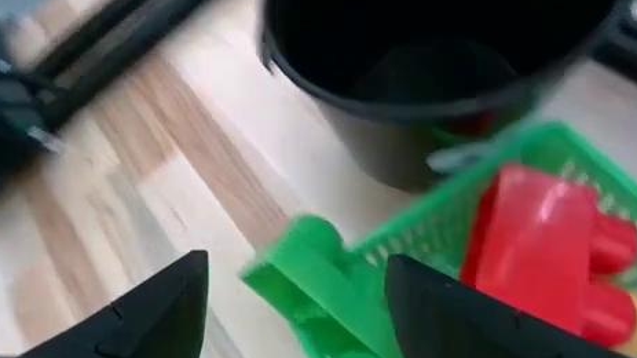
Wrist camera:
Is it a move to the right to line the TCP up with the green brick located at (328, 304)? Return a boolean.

true

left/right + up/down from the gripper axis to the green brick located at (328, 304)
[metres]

right: 0.017 m and down: 0.047 m

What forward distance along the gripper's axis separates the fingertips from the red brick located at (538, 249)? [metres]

0.057 m

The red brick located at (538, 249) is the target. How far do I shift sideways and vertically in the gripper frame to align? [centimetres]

right: 9.8 cm and down: 2.5 cm

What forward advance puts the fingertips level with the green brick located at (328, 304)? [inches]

2.1 in

